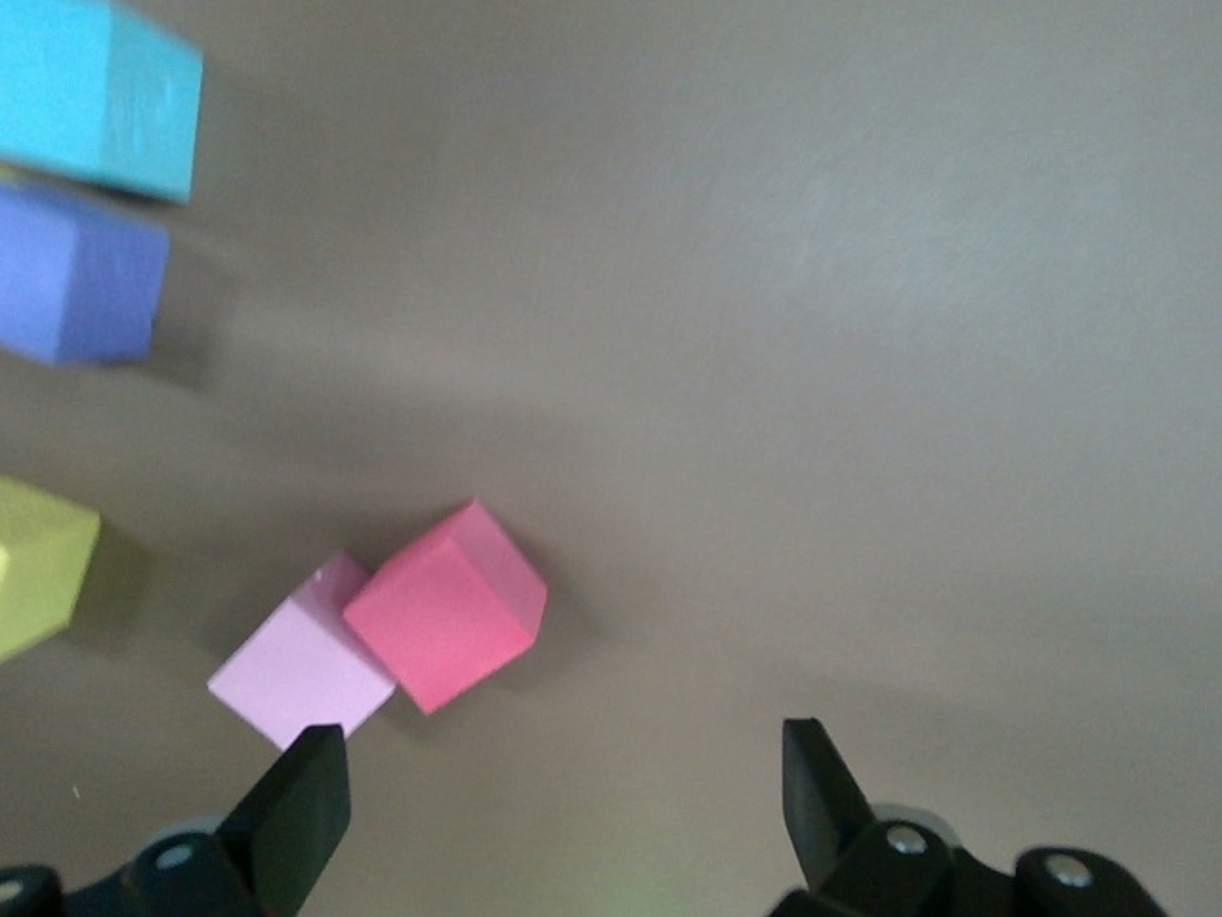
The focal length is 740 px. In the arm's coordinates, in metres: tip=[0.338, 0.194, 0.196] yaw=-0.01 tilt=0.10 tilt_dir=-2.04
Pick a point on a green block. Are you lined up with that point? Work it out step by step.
Green block: at (48, 533)
Where the gripper would land: (606, 501)
Offset right in the picture: about -0.256 m
Offset up in the picture: about -0.007 m
Picture right, in the arm's axes = (cos(yaw), sin(yaw)) = (cos(-0.01), sin(-0.01)) = (1.000, -0.010)
Picture up, in the arm's axes = (-sin(yaw), cos(yaw)) = (0.010, 1.000)
Move = offset right * picture right + offset up * picture up = -0.256 * (1.000, -0.010) + (-0.007) * (0.010, 1.000) = (-0.256, -0.004) m
New position = tip + move = (0.338, 0.194) + (-0.256, -0.004) = (0.082, 0.190) m
Length of the move = sqrt((-0.256)^2 + (-0.004)^2) = 0.256 m
Lined up (within 0.02 m)? 0.256 >= 0.02, so no
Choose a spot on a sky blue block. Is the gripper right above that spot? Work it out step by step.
Sky blue block: at (100, 86)
Where the gripper would land: (606, 501)
Offset right in the picture: about -0.184 m
Offset up in the picture: about 0.175 m
Picture right, in the arm's axes = (cos(yaw), sin(yaw)) = (cos(-0.01), sin(-0.01)) = (1.000, -0.010)
Picture up, in the arm's axes = (-sin(yaw), cos(yaw)) = (0.010, 1.000)
Move = offset right * picture right + offset up * picture up = -0.184 * (1.000, -0.010) + 0.175 * (0.010, 1.000) = (-0.182, 0.177) m
New position = tip + move = (0.338, 0.194) + (-0.182, 0.177) = (0.156, 0.371) m
Length of the move = sqrt((-0.182)^2 + 0.177^2) = 0.254 m
Lined up (within 0.02 m)? 0.254 >= 0.02, so no
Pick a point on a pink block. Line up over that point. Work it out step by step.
Pink block: at (451, 610)
Where the gripper would land: (606, 501)
Offset right in the picture: about -0.064 m
Offset up in the picture: about -0.033 m
Picture right, in the arm's axes = (cos(yaw), sin(yaw)) = (cos(-0.01), sin(-0.01)) = (1.000, -0.010)
Picture up, in the arm's axes = (-sin(yaw), cos(yaw)) = (0.010, 1.000)
Move = offset right * picture right + offset up * picture up = -0.064 * (1.000, -0.010) + (-0.033) * (0.010, 1.000) = (-0.064, -0.032) m
New position = tip + move = (0.338, 0.194) + (-0.064, -0.032) = (0.274, 0.162) m
Length of the move = sqrt((-0.064)^2 + (-0.032)^2) = 0.072 m
Lined up already (within 0.02 m)? 0.072 >= 0.02, so no
